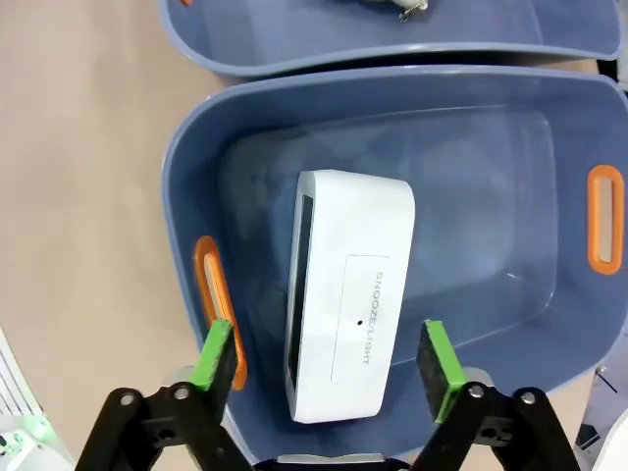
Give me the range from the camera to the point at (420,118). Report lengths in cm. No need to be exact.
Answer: 23 centimetres
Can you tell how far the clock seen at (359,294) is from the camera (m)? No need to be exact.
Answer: 0.16 metres
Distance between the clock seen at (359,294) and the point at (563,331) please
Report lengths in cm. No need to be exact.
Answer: 21 centimetres
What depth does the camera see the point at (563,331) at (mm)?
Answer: 237 millimetres
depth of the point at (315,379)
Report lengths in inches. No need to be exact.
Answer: 7 inches
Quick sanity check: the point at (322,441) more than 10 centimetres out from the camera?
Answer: yes
